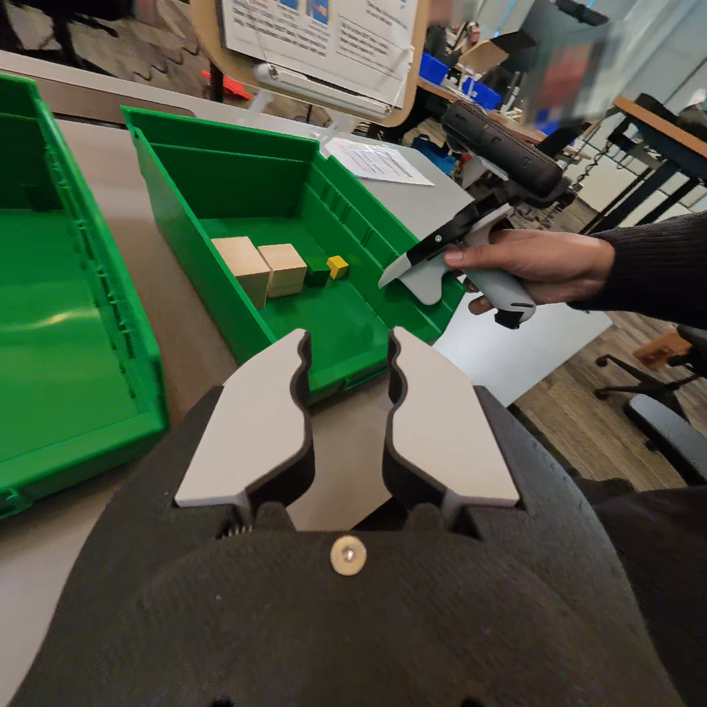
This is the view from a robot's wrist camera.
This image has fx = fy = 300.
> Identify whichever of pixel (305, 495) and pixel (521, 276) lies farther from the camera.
pixel (521, 276)
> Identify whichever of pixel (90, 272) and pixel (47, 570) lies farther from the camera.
pixel (90, 272)
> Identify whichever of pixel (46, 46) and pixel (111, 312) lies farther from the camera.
pixel (46, 46)
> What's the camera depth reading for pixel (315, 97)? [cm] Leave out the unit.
39.6
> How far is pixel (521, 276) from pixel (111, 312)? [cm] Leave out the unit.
32.8
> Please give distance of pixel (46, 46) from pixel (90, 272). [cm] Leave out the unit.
297.7
